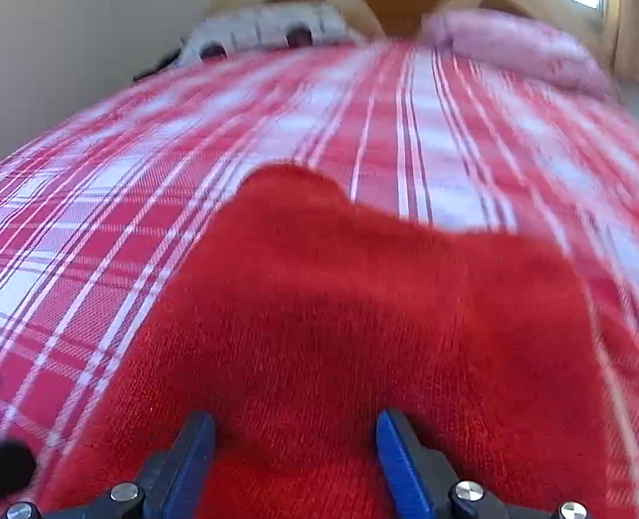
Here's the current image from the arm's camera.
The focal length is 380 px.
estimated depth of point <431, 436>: 9.1 centimeters
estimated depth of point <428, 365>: 10.4 centimeters
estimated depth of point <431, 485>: 6.6 centimeters
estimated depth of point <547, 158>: 37.2 centimeters
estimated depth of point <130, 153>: 39.0 centimeters
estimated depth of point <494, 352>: 10.7 centimeters
